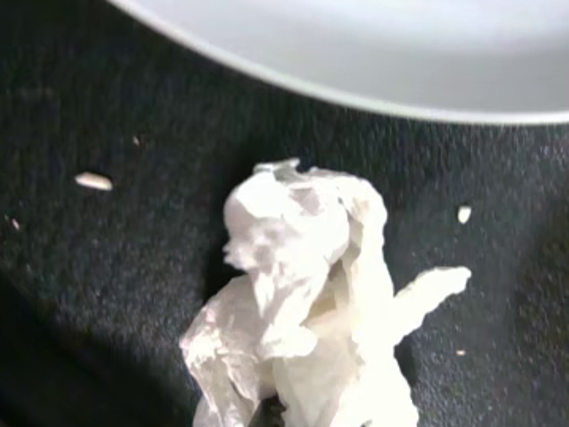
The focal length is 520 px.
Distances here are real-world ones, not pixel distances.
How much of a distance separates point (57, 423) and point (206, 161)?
0.07 metres

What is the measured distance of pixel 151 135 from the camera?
10.0 centimetres

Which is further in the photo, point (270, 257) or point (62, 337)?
point (62, 337)

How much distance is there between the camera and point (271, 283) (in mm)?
92

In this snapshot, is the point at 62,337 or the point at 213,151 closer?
the point at 213,151

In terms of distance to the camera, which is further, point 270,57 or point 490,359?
point 490,359

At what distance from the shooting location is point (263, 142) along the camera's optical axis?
9.8 cm

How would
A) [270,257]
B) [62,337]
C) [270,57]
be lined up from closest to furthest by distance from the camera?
[270,57], [270,257], [62,337]

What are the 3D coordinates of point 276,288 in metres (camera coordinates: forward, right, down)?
(0.092, -0.001, 0.013)

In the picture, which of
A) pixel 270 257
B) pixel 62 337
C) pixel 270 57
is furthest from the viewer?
pixel 62 337

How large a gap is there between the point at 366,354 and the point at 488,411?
4.9cm

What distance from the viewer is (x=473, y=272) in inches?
4.03

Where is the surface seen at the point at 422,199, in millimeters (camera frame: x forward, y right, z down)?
(98, 27, -3)

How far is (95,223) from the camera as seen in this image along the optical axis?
0.11 meters

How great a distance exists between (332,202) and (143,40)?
44mm

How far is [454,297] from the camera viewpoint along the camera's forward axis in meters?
0.10

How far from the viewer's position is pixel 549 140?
9.1cm

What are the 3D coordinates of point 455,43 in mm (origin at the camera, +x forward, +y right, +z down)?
(80, 27, -27)

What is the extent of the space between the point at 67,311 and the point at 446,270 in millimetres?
84

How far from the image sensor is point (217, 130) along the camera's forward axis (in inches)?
3.86

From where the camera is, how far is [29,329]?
11.8cm

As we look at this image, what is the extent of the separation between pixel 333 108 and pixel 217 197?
29 mm

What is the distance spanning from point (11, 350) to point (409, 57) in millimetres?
103
